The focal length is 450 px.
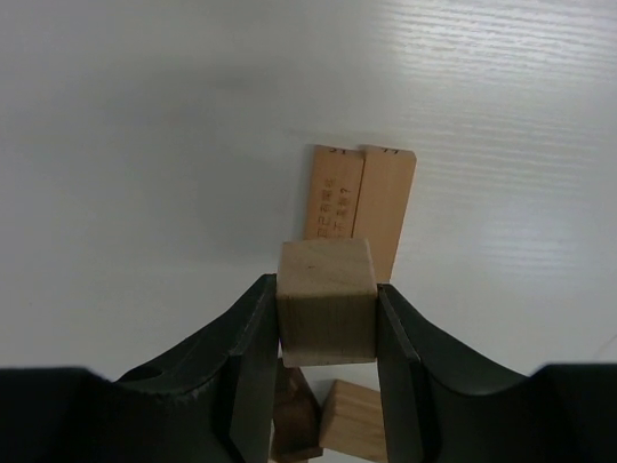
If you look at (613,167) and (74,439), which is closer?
(74,439)

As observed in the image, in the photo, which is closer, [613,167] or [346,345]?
[346,345]

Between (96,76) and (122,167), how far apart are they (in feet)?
0.152

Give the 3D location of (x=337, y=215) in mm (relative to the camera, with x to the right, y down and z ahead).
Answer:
(15, -8, 226)

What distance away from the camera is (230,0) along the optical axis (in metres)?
0.201

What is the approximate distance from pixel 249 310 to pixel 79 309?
0.216 metres

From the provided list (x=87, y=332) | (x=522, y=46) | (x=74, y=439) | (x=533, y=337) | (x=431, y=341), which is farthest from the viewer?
(x=87, y=332)

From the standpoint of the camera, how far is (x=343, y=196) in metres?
0.222

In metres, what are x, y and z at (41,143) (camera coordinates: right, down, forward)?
(-0.138, -0.046, 0.239)

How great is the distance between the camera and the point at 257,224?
248 mm

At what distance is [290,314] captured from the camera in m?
0.133

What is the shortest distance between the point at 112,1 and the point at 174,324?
17.9 centimetres

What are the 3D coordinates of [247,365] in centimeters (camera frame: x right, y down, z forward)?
(-1.2, 2.6, 8.8)

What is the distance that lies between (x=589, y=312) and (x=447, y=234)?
101mm

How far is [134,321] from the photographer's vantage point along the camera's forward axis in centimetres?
28.4

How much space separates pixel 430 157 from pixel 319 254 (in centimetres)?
10.6

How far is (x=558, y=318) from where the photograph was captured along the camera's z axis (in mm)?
256

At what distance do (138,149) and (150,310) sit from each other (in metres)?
0.101

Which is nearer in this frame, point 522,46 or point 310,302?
point 310,302

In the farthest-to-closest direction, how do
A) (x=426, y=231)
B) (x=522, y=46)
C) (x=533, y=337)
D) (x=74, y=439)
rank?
(x=533, y=337) > (x=426, y=231) > (x=522, y=46) > (x=74, y=439)

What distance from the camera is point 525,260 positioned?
0.794ft

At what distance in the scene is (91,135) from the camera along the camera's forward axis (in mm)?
235

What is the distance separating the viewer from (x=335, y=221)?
0.228m
